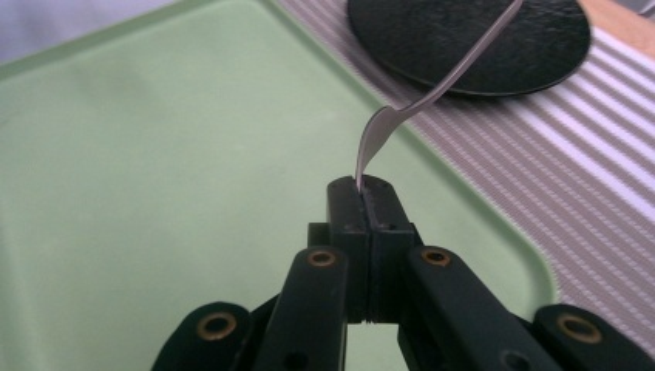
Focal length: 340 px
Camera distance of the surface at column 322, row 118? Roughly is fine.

~25 cm

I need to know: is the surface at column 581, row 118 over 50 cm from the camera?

no

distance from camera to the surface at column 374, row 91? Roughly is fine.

~27 cm

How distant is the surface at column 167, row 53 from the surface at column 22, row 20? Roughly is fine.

~15 cm

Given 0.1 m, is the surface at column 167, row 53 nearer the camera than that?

no

